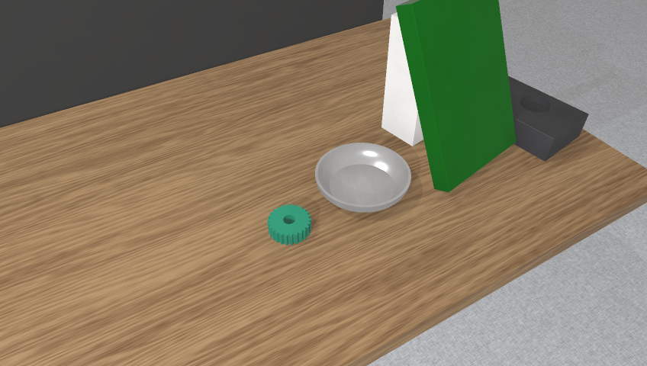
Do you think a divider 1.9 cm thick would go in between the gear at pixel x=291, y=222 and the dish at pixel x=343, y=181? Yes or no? Yes
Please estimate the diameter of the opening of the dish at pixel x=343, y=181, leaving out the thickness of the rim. 12.3 cm
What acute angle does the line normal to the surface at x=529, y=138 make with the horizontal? 0 deg
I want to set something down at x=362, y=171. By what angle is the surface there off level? 0 deg
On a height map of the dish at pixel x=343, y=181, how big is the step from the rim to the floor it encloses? 2.4 cm
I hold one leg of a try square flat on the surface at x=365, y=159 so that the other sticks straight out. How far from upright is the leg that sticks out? 40 deg
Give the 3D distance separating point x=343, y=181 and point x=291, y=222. 10.5 cm
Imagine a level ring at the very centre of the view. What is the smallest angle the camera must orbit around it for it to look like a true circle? 47 deg
